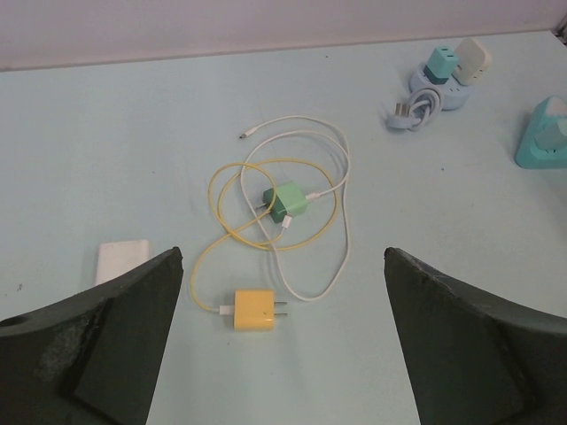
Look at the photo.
Sweeping your gaze down the frame from its upper edge, which would you notice first, the yellow charger plug or the green charger?
the green charger
Cutting away the image from the bottom up, is the green charger gone before the yellow charger plug?
no
